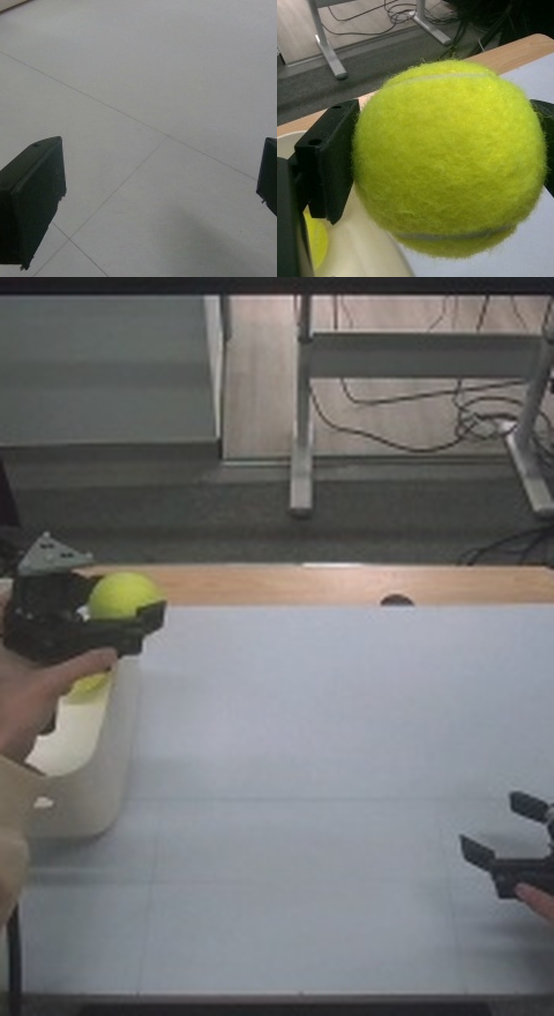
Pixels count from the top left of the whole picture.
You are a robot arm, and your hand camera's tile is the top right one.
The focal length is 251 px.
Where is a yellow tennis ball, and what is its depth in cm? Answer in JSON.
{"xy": [448, 157], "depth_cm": 7.4}
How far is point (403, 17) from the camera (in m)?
2.093
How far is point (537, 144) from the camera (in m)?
0.085
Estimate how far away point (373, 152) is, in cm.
8.3
